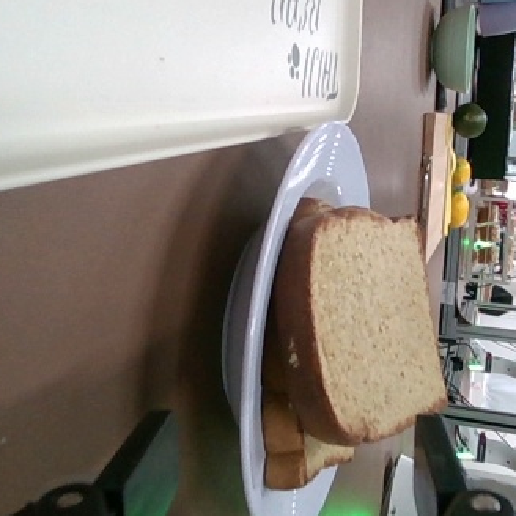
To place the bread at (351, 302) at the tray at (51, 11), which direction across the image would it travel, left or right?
left

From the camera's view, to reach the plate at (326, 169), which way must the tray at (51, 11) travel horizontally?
right

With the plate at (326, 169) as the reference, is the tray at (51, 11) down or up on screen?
up

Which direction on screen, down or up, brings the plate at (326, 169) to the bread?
down

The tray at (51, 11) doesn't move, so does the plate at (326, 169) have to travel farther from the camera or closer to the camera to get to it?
closer

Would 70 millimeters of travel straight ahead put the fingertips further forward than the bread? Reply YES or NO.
NO

